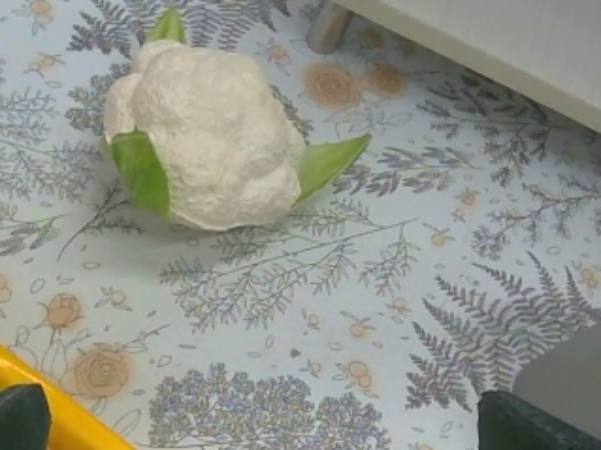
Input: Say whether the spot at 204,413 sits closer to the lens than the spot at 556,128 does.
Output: Yes
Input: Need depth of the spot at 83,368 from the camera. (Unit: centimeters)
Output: About 37.1 cm.
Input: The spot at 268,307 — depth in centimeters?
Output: Depth: 41.7 cm.
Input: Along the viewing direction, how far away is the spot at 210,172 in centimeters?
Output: About 36.0 cm from the camera.
